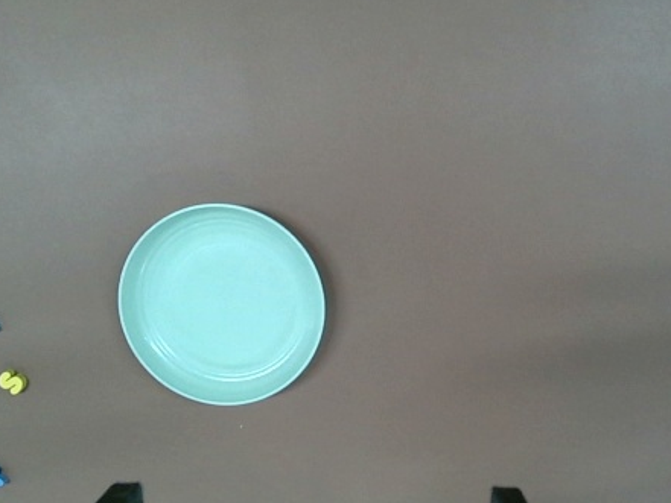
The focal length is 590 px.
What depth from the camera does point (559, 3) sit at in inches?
20.69

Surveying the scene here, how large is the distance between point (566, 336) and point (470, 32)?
0.303m

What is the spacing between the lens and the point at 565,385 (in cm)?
57.7

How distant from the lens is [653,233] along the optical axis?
21.62 inches

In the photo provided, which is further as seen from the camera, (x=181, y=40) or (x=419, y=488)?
(x=419, y=488)

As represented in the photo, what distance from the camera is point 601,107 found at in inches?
21.10

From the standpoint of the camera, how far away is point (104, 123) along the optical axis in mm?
570

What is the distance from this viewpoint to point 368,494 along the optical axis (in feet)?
2.004

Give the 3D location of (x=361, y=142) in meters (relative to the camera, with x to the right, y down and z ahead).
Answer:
(0.025, -0.102, 0.556)

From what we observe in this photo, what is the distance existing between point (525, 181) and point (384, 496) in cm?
35.5

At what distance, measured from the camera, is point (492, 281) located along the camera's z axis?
0.567 metres

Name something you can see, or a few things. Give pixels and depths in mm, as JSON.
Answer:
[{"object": "green plate", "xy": [222, 303], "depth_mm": 584}]

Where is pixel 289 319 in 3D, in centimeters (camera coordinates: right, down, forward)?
(-4.4, 6.8, 58.1)

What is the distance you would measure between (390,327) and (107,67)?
1.186 feet

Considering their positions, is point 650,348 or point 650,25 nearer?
point 650,25

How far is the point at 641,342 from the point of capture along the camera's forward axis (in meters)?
0.565

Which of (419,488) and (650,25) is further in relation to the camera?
(419,488)

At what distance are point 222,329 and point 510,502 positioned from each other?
483 millimetres
